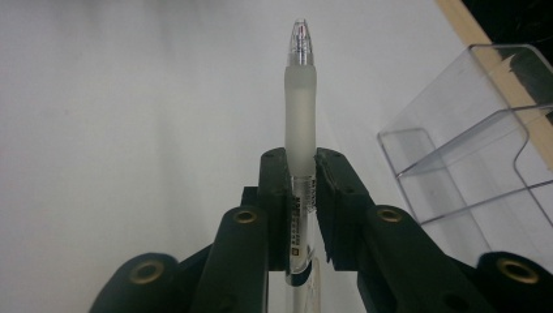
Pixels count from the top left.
What's the depth of the frosted white grip in this frame?
A) 8.1 centimeters
B) 14.1 centimeters
Answer: A
What is the true length of the frosted white grip, not its size in pixels?
A) 1.7 centimeters
B) 3.2 centimeters
C) 6.0 centimeters
Answer: B
